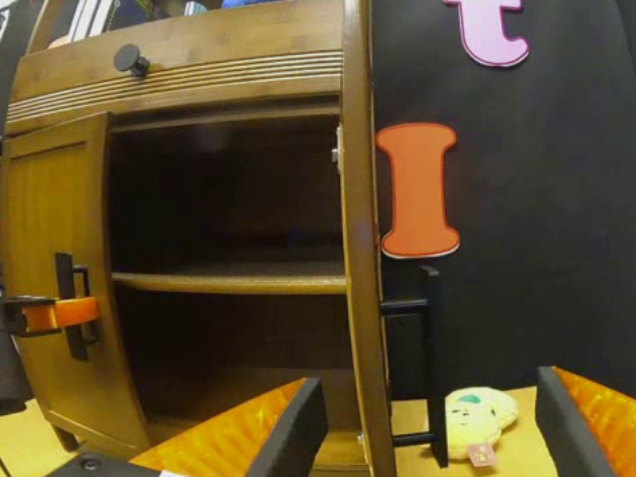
From the camera's point of view, which is nearer: the point at (67,211) or the point at (179,187)? the point at (67,211)
Estimate how far from the lens the point at (593,301) is. 82.1 centimeters
Which is at a greater distance from the camera, the point at (241,462) or the point at (344,136)? the point at (344,136)
depth of the point at (57,233) 49.8 centimeters
How far is the point at (96,268) from me, looking through this camera? 47.4 centimeters
How much distance lies between the point at (179,187) and the point at (241,462), point to point? 85.9 centimeters
dist the point at (57,233) to the point at (593,301)? 103.2 centimeters
